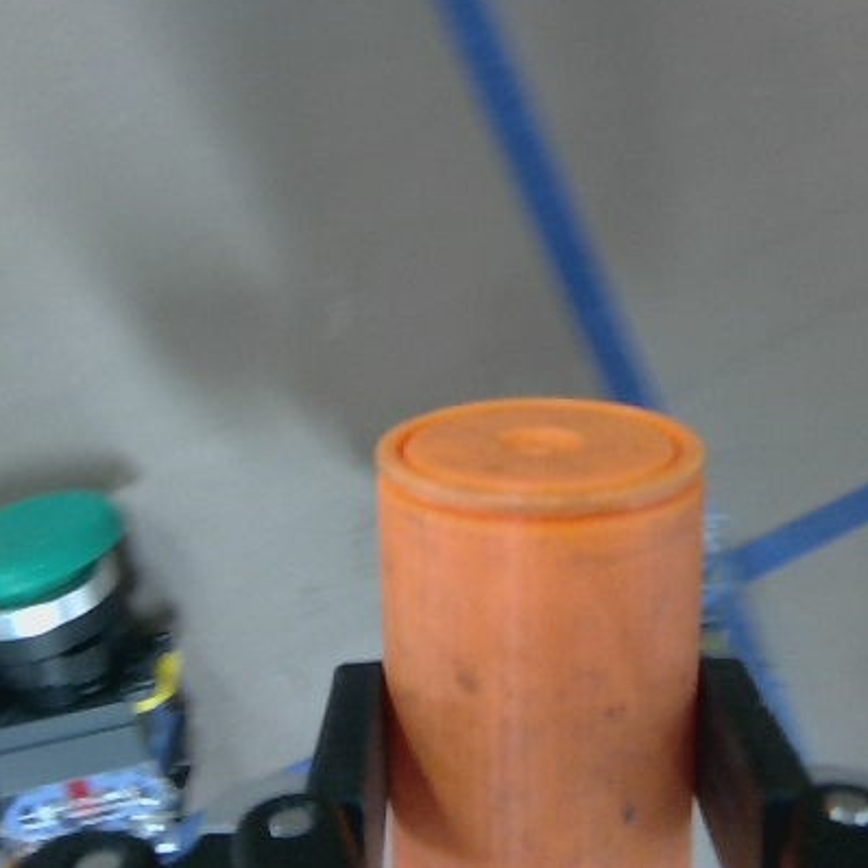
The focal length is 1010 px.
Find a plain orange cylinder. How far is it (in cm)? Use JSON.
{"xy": [541, 517], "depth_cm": 12.2}
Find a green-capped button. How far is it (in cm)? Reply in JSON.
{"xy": [18, 555], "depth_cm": 21.2}
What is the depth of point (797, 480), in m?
0.25
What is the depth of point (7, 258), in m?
0.22
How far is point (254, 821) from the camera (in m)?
0.11
